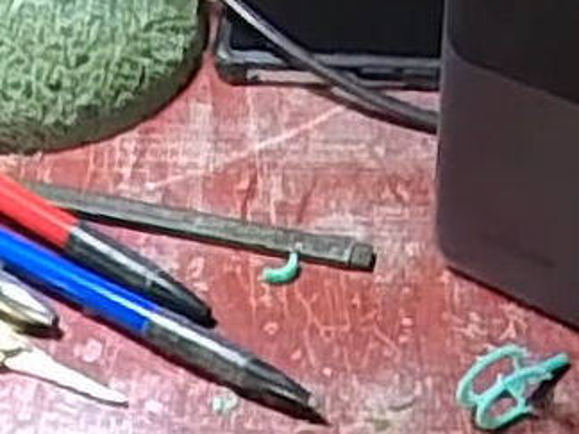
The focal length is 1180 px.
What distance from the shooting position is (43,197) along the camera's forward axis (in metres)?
0.35

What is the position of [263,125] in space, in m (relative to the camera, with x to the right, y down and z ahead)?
(-0.008, -0.029, 0.381)

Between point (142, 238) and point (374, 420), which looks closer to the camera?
point (374, 420)

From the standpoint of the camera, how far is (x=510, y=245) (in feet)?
1.02

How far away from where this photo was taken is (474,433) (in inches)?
11.54

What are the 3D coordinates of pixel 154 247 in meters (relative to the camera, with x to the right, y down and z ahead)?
(-0.040, 0.009, 0.348)

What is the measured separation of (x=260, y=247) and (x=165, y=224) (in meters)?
0.03

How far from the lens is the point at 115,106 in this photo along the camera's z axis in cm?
37.5

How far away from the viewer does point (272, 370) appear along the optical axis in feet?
0.98

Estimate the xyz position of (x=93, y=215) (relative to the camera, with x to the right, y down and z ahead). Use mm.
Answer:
(-58, -1, 352)

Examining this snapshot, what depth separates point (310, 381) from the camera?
1.014 ft

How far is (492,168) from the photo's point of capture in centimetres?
29.9

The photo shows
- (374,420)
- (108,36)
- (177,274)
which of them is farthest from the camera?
(108,36)

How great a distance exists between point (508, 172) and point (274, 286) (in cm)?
7.5

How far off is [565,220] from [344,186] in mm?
84

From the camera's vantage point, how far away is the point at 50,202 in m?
0.35

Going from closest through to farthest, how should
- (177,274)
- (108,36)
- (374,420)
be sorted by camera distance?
(374,420) → (177,274) → (108,36)

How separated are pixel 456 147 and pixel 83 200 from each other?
0.384 ft

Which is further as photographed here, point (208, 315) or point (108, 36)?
point (108, 36)

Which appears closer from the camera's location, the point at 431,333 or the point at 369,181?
the point at 431,333

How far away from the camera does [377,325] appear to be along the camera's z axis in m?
0.32

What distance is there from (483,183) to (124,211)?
11.0 cm

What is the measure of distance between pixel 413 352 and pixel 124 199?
102 mm
